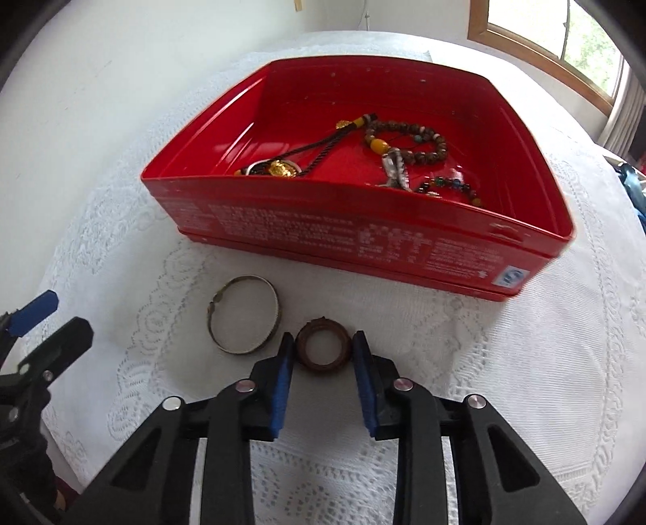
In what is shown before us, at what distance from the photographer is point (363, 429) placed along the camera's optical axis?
10.6 centimetres

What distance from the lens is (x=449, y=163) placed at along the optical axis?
0.183 m

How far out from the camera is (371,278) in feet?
0.471

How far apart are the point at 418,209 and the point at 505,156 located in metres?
0.149

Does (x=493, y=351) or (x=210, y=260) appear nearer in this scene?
(x=493, y=351)

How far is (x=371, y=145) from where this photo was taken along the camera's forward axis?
19.3 centimetres

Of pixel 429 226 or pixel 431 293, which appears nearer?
pixel 429 226

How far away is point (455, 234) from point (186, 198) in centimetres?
13.8

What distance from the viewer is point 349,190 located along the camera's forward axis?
0.090 metres

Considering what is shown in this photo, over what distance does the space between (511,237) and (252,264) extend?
0.478 feet

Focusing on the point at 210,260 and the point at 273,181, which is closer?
the point at 273,181

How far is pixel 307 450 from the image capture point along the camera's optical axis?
0.338ft

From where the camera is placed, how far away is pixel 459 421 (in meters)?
0.062

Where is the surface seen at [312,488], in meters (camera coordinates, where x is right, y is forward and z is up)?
(-0.006, 0.093, -0.108)

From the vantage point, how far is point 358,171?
18.7 centimetres

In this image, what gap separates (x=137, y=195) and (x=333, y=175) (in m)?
0.239

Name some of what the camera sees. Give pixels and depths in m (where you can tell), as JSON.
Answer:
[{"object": "little brown wooden ring", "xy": [321, 342]}, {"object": "dark cord", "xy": [282, 167]}, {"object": "red tin", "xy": [363, 238], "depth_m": 0.114}, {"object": "lace tablecloth", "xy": [525, 363]}, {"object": "smaller dark bead string", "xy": [448, 185]}, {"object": "thin metal bangle", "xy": [244, 315]}]

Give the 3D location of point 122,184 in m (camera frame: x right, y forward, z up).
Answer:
(-0.292, 0.256, 0.134)
